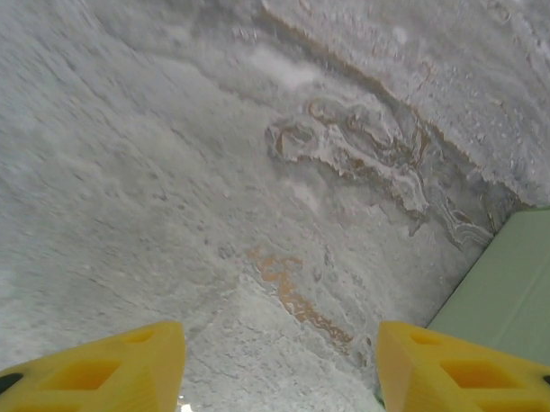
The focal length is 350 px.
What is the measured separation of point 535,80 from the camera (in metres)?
0.251

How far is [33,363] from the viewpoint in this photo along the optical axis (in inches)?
2.66

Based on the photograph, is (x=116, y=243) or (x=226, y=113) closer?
(x=116, y=243)

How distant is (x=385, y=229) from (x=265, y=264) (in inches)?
2.81

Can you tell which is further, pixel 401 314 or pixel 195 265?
pixel 401 314

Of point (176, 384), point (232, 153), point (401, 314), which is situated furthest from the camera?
point (401, 314)

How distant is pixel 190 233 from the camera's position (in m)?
0.153

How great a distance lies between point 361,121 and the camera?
191mm

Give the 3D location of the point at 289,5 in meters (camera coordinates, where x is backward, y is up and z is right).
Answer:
(-0.180, 0.102, 0.007)

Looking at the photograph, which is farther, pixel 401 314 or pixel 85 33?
pixel 401 314

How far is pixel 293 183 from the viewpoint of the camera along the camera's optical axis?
173 millimetres

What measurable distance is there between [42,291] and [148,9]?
0.407ft

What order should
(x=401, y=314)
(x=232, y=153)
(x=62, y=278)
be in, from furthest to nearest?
(x=401, y=314)
(x=232, y=153)
(x=62, y=278)

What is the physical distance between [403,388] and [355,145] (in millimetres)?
136

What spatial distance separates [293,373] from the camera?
0.166m

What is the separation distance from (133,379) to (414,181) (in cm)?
18.0

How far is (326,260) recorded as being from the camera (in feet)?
0.581

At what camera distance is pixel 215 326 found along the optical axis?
0.506 feet

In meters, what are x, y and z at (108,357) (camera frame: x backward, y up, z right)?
(-0.070, -0.030, -0.033)

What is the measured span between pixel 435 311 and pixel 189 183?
15.5 cm

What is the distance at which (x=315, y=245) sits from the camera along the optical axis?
175mm

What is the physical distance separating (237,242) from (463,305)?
127 millimetres

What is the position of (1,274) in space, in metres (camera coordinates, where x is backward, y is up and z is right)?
(-0.127, -0.025, -0.099)
